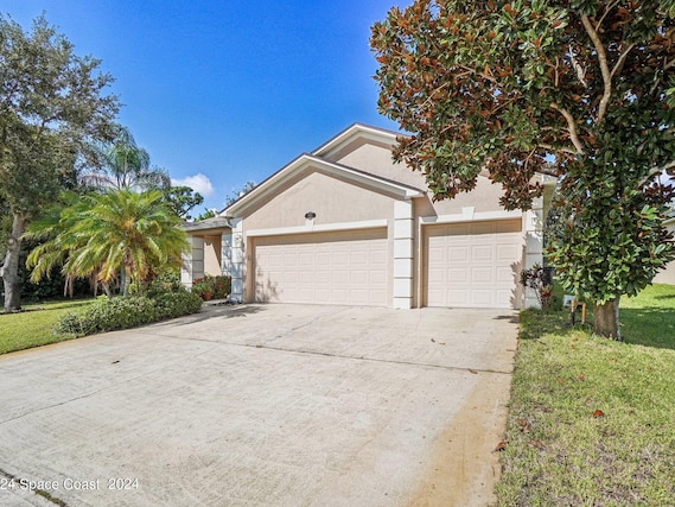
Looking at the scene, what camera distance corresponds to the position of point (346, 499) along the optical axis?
2390 mm

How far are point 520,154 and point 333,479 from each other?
6621 millimetres

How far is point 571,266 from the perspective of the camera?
16.9 feet

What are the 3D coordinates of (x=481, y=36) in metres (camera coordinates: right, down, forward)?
(1.95, -2.94, 4.71)

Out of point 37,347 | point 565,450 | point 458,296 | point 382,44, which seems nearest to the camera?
point 565,450

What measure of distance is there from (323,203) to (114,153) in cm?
1808

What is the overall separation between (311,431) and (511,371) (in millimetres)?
2794

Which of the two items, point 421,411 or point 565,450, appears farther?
point 421,411

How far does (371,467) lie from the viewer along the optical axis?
273 cm

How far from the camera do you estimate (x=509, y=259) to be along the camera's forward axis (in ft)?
29.6

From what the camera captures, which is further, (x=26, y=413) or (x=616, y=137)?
(x=616, y=137)

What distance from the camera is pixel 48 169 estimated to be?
1218 centimetres

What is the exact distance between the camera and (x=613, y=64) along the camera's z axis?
525 cm

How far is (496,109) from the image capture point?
218 inches

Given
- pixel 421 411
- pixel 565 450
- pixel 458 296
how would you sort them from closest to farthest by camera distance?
1. pixel 565 450
2. pixel 421 411
3. pixel 458 296

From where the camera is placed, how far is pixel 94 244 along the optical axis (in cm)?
890

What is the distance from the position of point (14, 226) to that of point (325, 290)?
11.0 meters

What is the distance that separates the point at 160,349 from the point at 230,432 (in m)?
3.90

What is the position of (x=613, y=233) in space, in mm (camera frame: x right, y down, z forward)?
(3845, -280, 4751)

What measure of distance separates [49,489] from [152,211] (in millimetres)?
8015

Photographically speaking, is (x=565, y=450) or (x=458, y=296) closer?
(x=565, y=450)

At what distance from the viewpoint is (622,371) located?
4205mm

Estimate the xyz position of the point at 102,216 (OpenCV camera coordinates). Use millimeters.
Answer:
(-5791, -909, 8976)
